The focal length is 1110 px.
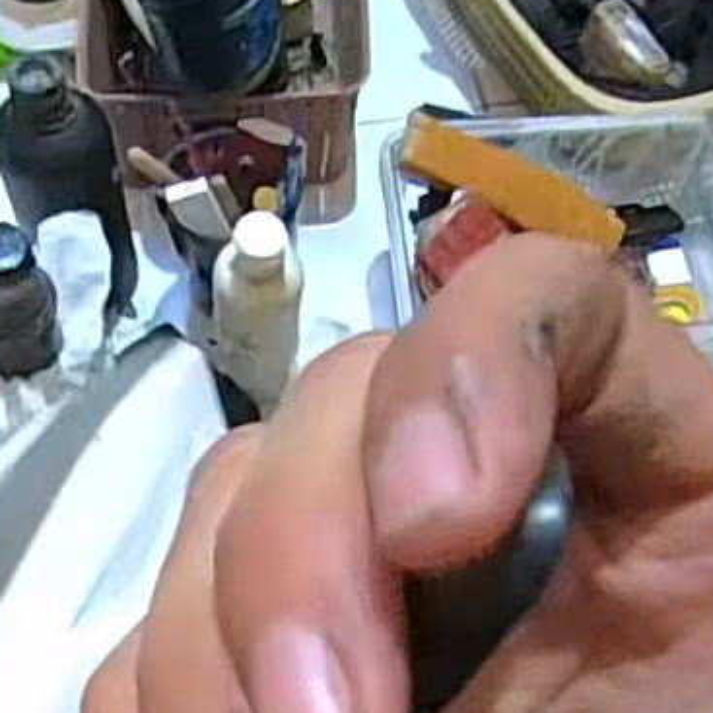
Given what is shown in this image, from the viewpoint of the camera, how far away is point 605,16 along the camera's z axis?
2.568 ft

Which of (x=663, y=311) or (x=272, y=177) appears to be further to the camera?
(x=663, y=311)

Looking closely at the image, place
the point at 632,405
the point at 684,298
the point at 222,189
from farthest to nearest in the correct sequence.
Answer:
the point at 684,298, the point at 222,189, the point at 632,405

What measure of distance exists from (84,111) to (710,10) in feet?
1.573

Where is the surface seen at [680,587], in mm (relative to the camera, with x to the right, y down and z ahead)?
(37, 26, 124)

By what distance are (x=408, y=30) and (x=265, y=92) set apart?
0.707 ft

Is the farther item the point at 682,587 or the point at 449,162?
the point at 449,162

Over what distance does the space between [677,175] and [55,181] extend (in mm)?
413

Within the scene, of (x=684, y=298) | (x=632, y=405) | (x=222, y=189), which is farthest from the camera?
(x=684, y=298)

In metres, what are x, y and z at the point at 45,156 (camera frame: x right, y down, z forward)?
(-0.173, -0.111, 0.625)

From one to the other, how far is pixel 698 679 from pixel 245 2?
1.949 feet

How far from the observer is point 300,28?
84.3cm

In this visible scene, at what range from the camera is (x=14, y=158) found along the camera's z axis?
628mm

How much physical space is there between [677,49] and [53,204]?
0.485 metres

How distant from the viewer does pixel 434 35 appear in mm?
876

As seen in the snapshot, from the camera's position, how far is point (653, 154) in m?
0.742

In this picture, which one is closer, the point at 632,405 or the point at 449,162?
the point at 632,405

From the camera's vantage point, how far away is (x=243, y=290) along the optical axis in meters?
0.604

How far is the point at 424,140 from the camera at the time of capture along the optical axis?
2.215 ft

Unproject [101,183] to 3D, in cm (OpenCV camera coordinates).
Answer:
(-14.9, -10.1, 65.3)

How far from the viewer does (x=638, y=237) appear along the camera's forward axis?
0.767 m

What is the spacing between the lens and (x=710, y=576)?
123mm

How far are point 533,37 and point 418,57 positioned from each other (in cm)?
12.3
